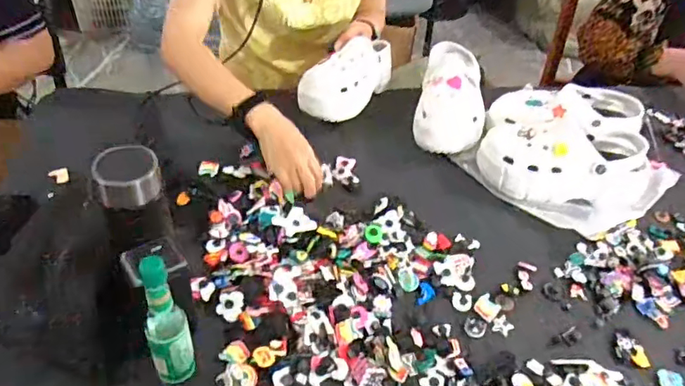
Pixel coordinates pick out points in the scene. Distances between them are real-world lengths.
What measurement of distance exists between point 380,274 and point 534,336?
20.6 cm

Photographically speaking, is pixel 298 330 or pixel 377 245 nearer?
pixel 298 330

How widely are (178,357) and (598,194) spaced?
63.0 centimetres

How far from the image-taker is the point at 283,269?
0.656 m

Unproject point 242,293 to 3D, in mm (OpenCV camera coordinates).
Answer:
(-122, 122, 636)

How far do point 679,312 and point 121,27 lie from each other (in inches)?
91.40

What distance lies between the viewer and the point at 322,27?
1.053m

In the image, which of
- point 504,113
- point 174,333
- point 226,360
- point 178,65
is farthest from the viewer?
point 504,113

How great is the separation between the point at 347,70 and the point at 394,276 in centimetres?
38.0

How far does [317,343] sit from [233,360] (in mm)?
96

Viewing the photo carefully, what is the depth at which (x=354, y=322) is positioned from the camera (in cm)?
61.9

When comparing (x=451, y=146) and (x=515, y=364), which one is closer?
(x=515, y=364)

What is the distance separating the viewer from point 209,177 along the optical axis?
0.778 metres

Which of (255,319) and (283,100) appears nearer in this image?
(255,319)

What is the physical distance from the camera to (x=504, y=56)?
8.746 ft

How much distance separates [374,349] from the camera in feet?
1.972

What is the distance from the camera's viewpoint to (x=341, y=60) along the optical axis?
889 millimetres

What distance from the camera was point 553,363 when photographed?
2.019 feet

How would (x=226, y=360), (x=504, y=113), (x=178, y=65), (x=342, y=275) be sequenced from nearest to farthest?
(x=226, y=360) < (x=342, y=275) < (x=178, y=65) < (x=504, y=113)

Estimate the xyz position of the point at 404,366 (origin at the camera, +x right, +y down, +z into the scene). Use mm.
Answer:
(71, 198, 595)

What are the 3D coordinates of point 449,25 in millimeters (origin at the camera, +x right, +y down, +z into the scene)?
(446, -702, 2179)

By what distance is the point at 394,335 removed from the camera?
623 millimetres

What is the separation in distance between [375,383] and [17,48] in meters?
1.000
